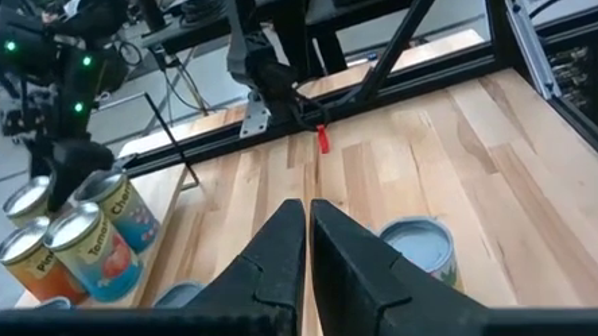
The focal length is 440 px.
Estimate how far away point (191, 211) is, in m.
0.675
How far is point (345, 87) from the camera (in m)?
0.775
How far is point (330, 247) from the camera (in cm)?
8.1
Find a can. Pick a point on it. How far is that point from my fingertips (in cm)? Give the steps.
Where the fingertips would meet: pixel (306, 218), depth: about 11.0 cm
Can: pixel (90, 247), depth: about 46.0 cm
Ahead = object depth - fingertip depth = 46.0 - 11.0 = 35.0 cm
Right of the fingertips: about -19.6 cm
Down from the fingertips: about 9.3 cm
Total distance = sqrt(ahead^2 + right^2 + down^2) = sqrt(35.0^2 + (-19.6)^2 + 9.3^2) = 41.2 cm
